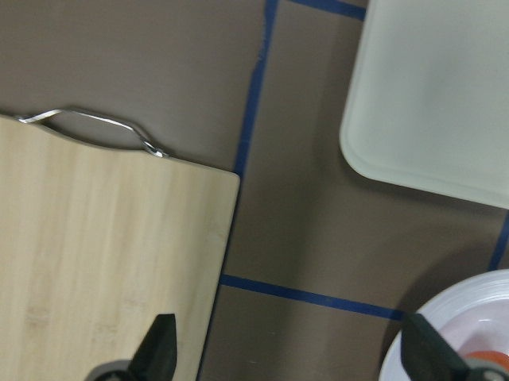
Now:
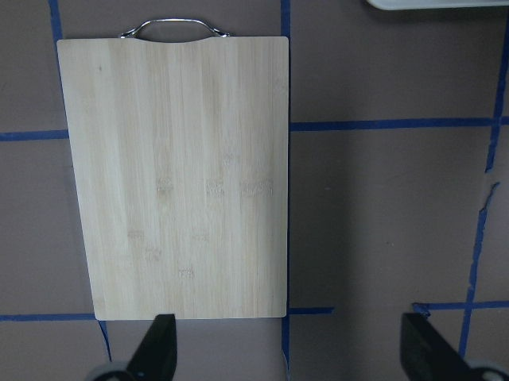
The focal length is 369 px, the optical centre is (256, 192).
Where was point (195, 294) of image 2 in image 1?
out of view
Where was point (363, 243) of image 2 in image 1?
out of view
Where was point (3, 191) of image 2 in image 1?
out of view
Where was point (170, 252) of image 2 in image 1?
out of view
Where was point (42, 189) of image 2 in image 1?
out of view
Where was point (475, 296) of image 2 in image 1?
out of view
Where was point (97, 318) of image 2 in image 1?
out of view
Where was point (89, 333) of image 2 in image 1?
out of view
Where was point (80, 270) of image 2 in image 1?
out of view
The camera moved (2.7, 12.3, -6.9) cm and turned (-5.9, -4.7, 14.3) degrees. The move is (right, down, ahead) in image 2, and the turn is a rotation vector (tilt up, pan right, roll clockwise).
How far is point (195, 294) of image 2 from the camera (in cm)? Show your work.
Same point in image 1: out of view, so can't triangulate
Depth by eye ≈ 45.7 cm
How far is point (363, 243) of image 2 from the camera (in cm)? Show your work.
Same point in image 1: out of view, so can't triangulate
Depth by eye ≈ 45.5 cm
